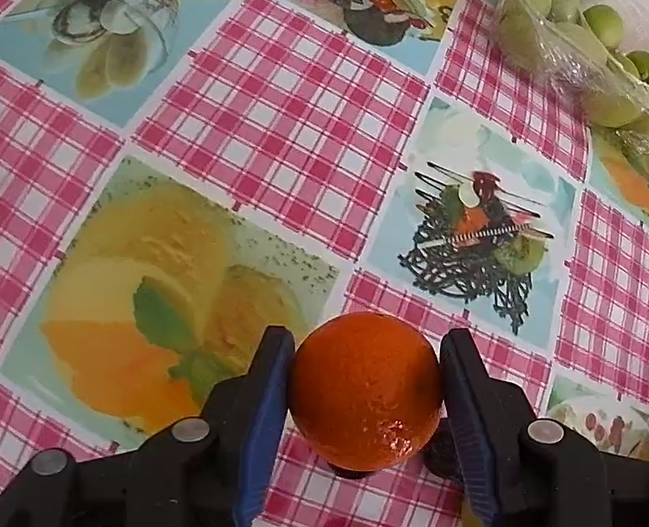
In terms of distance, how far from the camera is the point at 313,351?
0.349ft

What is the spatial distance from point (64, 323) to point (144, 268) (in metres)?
0.044

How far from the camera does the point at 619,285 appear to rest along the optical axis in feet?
0.910

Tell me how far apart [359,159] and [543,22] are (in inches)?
5.91

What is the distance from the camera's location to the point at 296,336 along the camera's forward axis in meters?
0.212

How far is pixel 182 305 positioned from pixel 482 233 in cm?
16.2

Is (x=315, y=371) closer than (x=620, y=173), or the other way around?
(x=315, y=371)

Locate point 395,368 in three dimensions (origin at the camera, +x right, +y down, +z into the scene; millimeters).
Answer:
(15, 23, 103)

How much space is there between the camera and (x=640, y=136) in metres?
0.290

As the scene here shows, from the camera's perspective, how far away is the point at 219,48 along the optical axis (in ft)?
0.789

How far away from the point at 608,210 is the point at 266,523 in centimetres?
28.6

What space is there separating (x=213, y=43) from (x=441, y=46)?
5.84 inches

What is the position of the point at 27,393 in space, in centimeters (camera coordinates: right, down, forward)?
(-12.4, 5.7, 17.0)

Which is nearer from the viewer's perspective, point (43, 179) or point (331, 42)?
point (43, 179)

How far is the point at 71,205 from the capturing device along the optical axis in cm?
19.7

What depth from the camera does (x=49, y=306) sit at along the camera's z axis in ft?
0.600

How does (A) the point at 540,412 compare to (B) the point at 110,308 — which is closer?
(B) the point at 110,308

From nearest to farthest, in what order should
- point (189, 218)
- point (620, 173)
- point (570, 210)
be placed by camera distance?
point (189, 218) < point (570, 210) < point (620, 173)

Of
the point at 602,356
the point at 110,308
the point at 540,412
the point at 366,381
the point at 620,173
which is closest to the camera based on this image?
the point at 366,381

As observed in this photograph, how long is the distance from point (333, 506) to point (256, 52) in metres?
0.232

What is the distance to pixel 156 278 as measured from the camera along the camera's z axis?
201mm

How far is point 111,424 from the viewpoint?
178 mm

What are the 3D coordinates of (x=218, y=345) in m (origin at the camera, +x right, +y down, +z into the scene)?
(-0.045, 0.035, 0.201)
